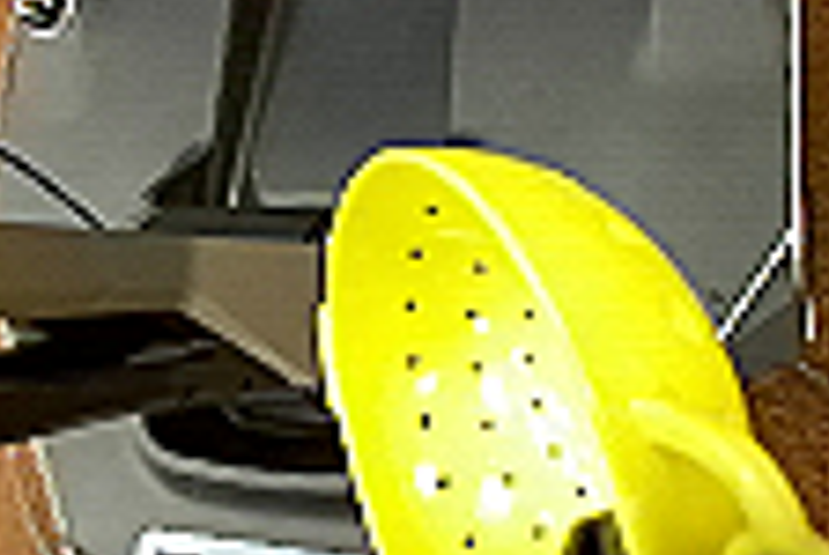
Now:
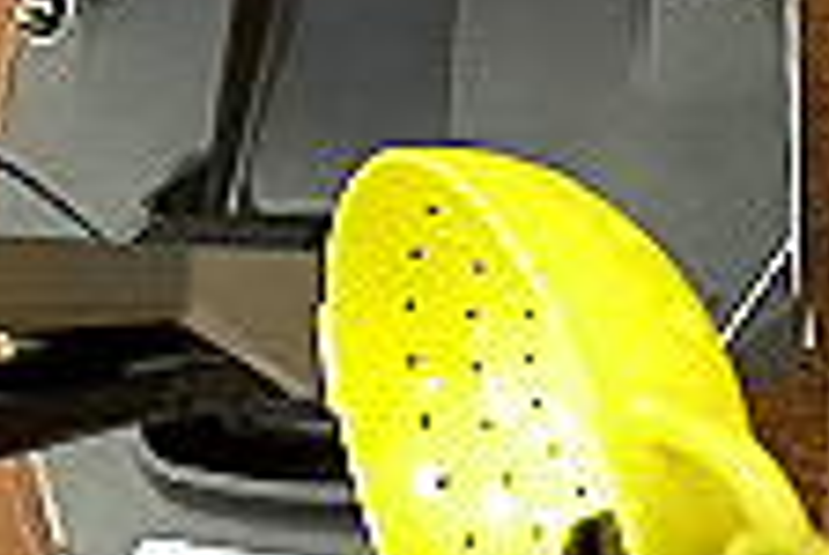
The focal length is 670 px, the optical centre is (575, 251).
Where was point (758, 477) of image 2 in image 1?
on the gripper
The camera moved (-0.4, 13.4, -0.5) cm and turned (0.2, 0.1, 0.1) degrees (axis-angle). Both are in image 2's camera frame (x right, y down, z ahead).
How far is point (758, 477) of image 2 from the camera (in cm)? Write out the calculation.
Same point in image 1: it moves with the camera, so can't triangulate
Depth by eye ≈ 10.5 cm
